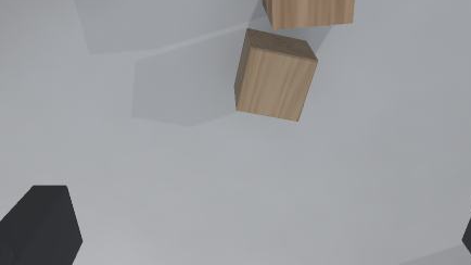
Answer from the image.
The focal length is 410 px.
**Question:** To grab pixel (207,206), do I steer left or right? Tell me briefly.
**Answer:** Left for pixel (207,206).

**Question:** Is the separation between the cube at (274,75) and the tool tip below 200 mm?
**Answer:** yes

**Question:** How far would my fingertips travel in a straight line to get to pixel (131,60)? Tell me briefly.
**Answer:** Around 144 mm, I'd say.

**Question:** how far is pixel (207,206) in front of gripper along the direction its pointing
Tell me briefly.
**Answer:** Roughly 132 mm.

